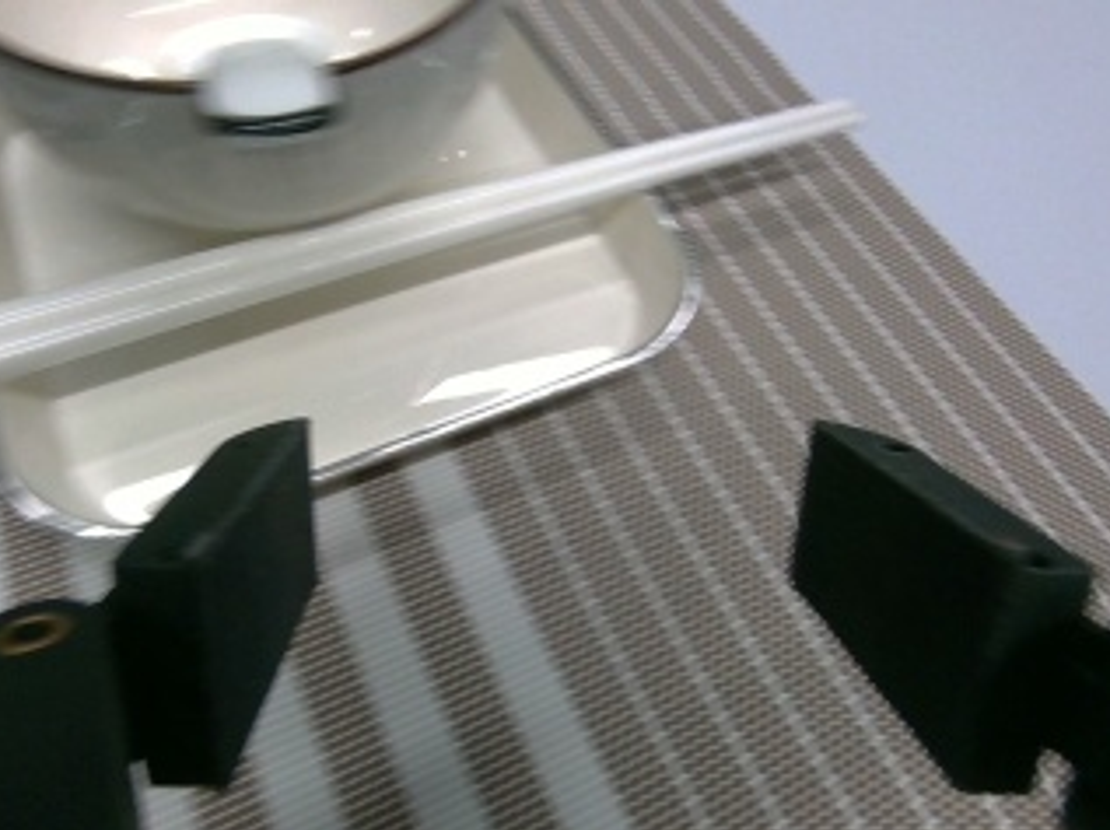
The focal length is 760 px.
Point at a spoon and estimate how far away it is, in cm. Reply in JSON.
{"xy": [260, 85], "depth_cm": 10.1}
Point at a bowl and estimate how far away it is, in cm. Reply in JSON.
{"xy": [103, 106], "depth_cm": 12.5}
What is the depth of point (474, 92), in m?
0.162
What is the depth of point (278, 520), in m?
0.084
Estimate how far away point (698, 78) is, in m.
0.238
